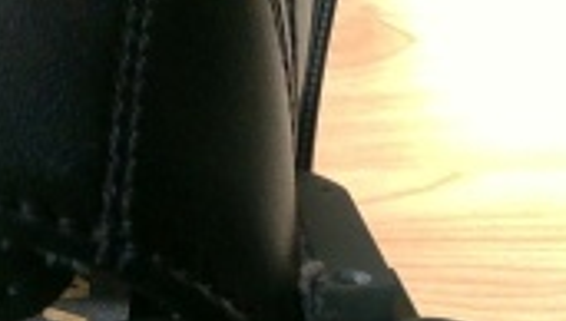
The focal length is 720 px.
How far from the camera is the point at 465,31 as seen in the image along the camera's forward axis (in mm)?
332

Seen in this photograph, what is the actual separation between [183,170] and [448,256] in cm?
28.1

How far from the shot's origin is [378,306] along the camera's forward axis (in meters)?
0.09

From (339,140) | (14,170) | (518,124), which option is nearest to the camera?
(14,170)

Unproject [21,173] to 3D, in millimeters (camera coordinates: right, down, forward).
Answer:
(-25, 1, 67)

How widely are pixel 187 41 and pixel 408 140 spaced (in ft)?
0.89

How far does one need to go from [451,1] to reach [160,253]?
28.3cm

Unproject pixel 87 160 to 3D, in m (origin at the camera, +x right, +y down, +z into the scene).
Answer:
(-0.020, 0.000, 0.071)

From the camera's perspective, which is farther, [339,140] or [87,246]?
[339,140]

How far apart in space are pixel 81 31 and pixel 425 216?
11.36 inches

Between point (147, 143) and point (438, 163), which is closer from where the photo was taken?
point (147, 143)

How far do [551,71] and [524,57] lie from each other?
12 millimetres

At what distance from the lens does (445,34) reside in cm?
33.5

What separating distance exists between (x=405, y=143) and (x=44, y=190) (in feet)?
0.94

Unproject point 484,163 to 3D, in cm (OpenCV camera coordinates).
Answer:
(8.9, 0.2, 33.5)

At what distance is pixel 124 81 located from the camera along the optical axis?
2.91 inches

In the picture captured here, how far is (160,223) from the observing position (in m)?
0.07

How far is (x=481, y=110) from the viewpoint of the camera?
333mm

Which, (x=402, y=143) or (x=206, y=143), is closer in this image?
(x=206, y=143)

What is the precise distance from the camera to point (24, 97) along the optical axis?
0.07 m

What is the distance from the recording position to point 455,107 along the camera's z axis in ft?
1.10

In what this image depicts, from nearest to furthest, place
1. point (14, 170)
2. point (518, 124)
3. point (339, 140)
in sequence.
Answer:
1. point (14, 170)
2. point (518, 124)
3. point (339, 140)

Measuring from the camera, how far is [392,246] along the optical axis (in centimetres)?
34.9
